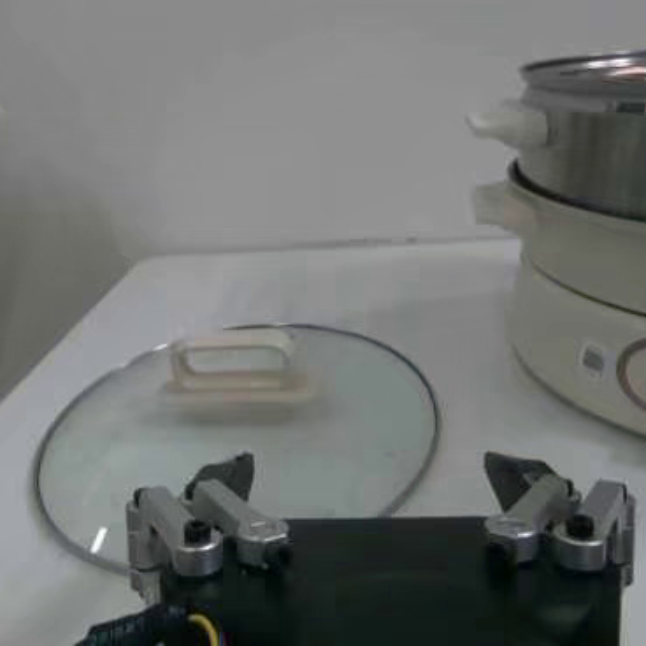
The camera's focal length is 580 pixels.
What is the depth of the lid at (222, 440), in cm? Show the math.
True size: about 28.1 cm
Edge pixels: (35, 481), (433, 395)
Size in pixels = sqrt((433 - 35)^2 + (481 - 395)^2) = 407 px
Depth = focal length * true size / size in pixels = 580 * 28.1 / 407 = 40.0 cm
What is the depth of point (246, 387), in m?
0.409
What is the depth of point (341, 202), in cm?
73.0
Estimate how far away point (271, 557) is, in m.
0.153
